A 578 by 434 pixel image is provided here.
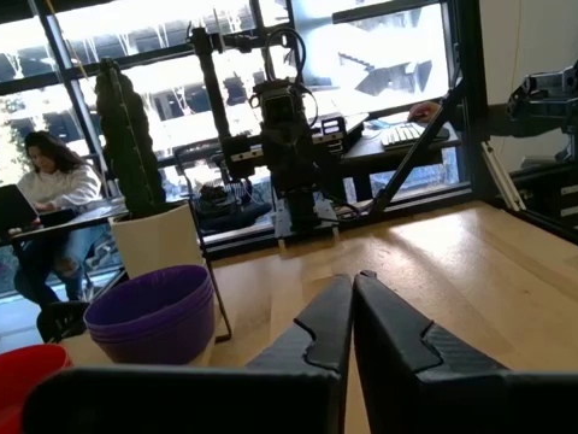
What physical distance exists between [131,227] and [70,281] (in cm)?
217.4

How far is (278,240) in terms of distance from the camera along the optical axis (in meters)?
0.77

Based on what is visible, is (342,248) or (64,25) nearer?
(342,248)

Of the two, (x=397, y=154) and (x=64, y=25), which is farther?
(x=64, y=25)

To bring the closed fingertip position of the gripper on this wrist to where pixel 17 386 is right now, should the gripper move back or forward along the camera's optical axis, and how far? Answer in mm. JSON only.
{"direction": "forward", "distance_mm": 200}

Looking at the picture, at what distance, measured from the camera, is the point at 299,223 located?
780 millimetres

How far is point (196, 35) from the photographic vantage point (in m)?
1.23

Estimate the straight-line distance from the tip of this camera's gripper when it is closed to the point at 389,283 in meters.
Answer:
0.45

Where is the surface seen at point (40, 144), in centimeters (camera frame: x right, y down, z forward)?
(-149.0, -43.7, 243.5)

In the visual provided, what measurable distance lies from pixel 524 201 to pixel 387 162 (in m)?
0.44

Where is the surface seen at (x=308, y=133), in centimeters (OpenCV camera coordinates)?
(3.1, -12.6, 58.7)

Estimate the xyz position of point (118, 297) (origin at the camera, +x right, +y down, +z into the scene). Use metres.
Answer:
(-0.188, 0.089, 0.444)

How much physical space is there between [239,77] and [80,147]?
1378 mm

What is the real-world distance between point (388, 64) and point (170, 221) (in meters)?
2.94

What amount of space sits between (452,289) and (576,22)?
2688 millimetres

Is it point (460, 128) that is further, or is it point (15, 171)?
point (15, 171)

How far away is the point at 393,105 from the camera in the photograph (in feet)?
10.35

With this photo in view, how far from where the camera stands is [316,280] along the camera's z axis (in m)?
0.60

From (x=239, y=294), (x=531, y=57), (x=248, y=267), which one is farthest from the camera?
(x=531, y=57)

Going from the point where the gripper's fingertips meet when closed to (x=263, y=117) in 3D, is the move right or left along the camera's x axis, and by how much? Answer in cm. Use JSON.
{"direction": "left", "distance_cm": 5.5}

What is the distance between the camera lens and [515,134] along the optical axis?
716 mm

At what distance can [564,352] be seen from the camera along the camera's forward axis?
335mm

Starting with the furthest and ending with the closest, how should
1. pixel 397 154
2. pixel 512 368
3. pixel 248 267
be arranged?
pixel 397 154
pixel 248 267
pixel 512 368

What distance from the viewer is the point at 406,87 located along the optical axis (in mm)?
3122

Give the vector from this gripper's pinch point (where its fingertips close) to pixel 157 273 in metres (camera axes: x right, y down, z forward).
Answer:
(-0.170, 0.045, 0.356)

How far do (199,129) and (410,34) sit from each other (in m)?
1.84

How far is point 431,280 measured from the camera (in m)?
0.52
